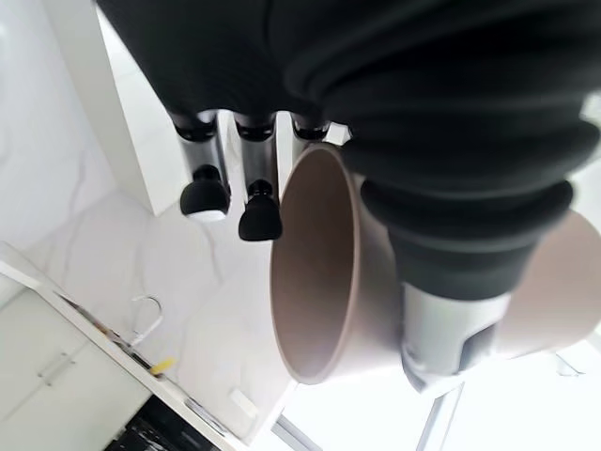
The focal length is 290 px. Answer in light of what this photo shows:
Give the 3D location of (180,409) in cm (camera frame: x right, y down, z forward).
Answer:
(-56.9, 76.1, 135.1)

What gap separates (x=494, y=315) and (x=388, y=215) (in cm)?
3.8

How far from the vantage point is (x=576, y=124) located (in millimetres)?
49

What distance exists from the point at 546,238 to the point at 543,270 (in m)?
0.012

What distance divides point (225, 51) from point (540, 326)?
144 millimetres

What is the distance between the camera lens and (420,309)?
7.6cm

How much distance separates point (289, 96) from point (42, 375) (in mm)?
1753

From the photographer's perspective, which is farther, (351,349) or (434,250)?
(351,349)

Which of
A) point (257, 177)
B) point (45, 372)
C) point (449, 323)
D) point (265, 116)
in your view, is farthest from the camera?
point (45, 372)

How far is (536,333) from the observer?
4.63 inches

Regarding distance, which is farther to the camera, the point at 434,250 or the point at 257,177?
the point at 257,177

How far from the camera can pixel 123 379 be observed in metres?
1.351

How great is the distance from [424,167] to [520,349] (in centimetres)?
11.1

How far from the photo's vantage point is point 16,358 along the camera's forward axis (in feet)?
4.149

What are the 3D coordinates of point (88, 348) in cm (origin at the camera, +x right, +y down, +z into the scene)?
(-99.3, 48.3, 135.4)

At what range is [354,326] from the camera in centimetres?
9.1

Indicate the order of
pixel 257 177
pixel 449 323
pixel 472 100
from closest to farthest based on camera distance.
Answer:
pixel 472 100 → pixel 449 323 → pixel 257 177

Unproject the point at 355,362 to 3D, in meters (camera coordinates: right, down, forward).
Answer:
(0.017, 0.039, 0.097)

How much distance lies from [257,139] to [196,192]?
0.036 m

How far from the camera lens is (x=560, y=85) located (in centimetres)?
4.3

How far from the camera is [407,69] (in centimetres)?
4.9

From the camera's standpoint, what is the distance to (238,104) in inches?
3.40
